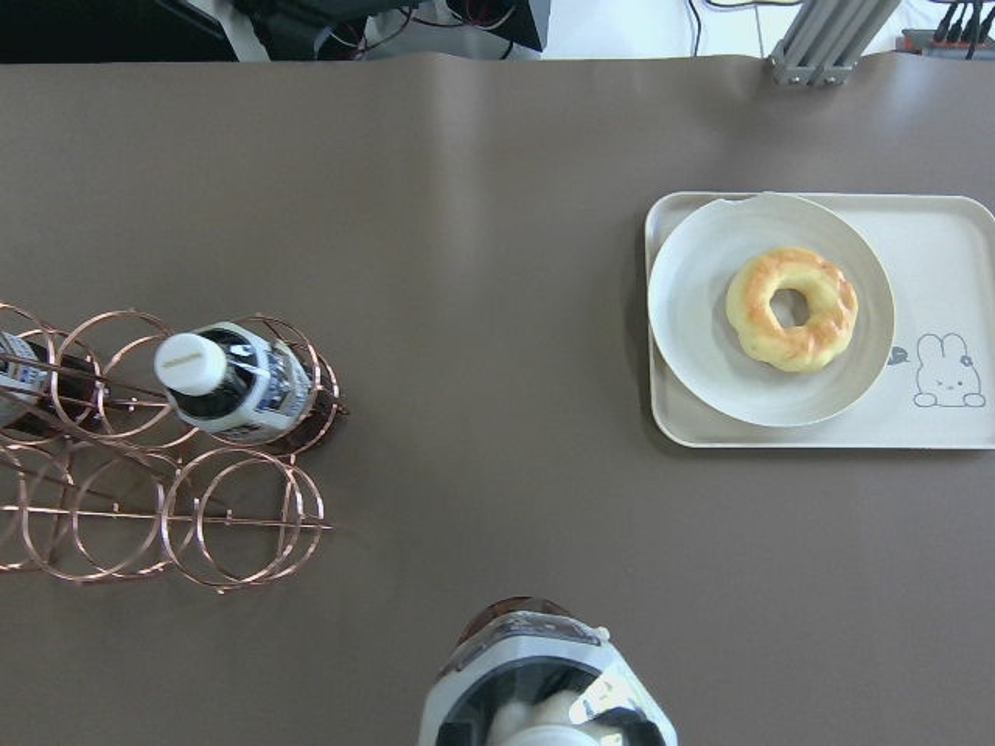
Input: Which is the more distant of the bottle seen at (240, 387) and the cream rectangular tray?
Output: I think the cream rectangular tray.
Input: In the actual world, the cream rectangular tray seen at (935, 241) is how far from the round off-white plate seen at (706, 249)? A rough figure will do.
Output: Around 20 centimetres.
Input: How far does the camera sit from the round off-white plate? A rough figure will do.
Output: Its depth is about 61 centimetres.
